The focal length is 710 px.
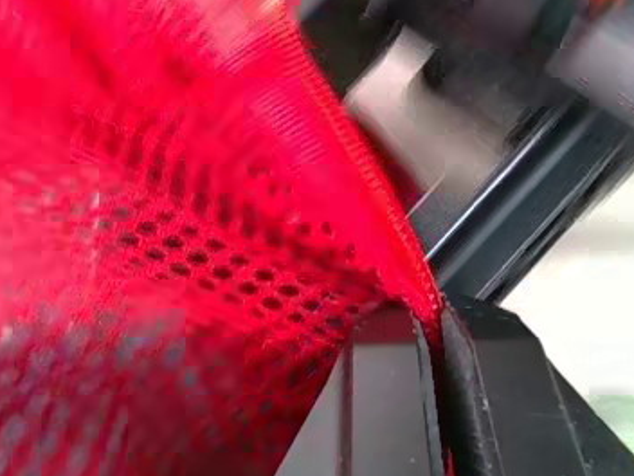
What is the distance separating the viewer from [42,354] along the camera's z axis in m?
0.108

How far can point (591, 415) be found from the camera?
0.221 feet

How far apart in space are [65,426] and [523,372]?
2.66 inches

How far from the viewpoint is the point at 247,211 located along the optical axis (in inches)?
4.16

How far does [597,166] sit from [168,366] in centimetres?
7.3

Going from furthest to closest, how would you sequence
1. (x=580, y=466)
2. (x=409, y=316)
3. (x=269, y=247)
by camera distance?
(x=269, y=247) > (x=409, y=316) > (x=580, y=466)

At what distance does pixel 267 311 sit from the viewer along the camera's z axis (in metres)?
0.102

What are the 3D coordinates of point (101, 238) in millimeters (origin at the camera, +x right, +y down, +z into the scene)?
(-34, 0, 114)

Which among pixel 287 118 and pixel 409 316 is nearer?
pixel 409 316

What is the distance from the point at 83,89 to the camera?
127 mm

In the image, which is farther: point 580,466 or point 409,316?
point 409,316

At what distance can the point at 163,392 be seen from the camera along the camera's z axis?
10.3cm

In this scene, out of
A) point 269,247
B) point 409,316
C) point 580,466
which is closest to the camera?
point 580,466

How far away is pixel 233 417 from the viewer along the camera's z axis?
0.331ft

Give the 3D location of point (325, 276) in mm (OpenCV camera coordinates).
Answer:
(1, 5, 99)

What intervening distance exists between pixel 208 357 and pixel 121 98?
0.160 ft

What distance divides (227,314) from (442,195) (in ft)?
0.126

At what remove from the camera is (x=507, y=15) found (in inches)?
4.33

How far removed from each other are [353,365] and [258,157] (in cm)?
4.3

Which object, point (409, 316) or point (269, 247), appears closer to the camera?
point (409, 316)

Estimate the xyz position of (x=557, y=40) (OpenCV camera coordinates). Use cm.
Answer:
(3.7, -3.0, 10.7)

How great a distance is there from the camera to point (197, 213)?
11.0 centimetres

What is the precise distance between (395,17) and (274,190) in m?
0.043
